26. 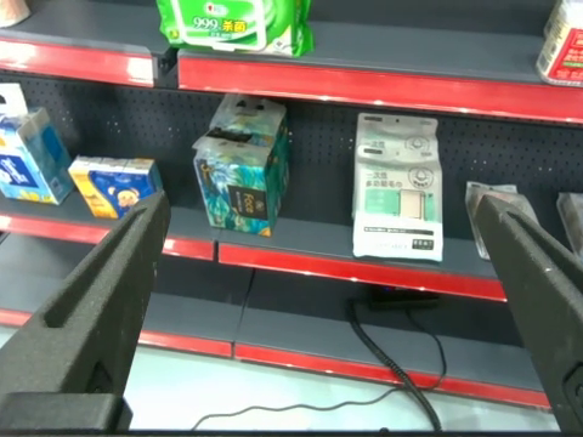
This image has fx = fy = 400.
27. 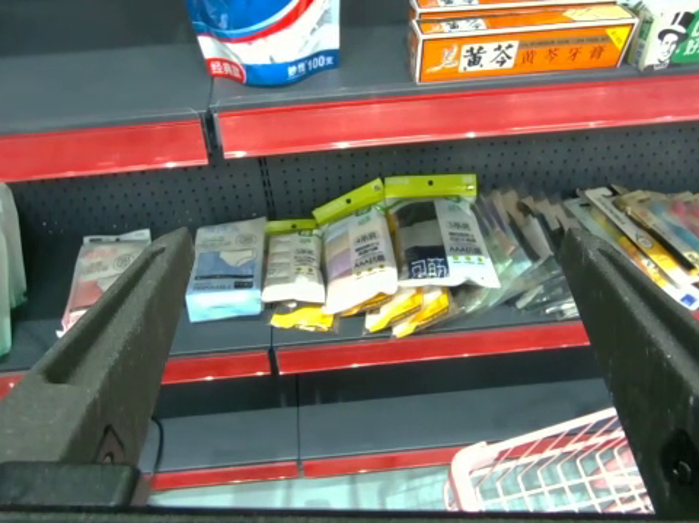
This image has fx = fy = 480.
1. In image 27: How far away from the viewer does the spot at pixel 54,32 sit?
approximately 0.526 m
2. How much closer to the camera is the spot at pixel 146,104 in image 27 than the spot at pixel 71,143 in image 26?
0.630 m
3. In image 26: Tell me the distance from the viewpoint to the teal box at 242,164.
approximately 0.687 m
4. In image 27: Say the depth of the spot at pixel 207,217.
approximately 0.878 m
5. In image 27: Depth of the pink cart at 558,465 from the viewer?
approximately 0.945 m
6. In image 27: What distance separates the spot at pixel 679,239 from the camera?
approximately 0.813 m
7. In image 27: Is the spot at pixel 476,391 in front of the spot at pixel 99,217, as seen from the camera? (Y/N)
N
